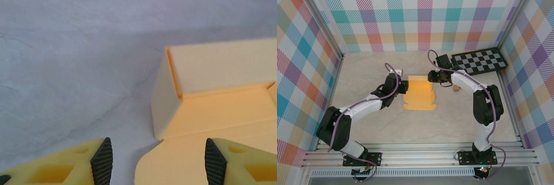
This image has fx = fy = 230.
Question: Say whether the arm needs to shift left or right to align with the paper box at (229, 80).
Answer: right

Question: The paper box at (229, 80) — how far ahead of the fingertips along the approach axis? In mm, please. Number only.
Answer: 70

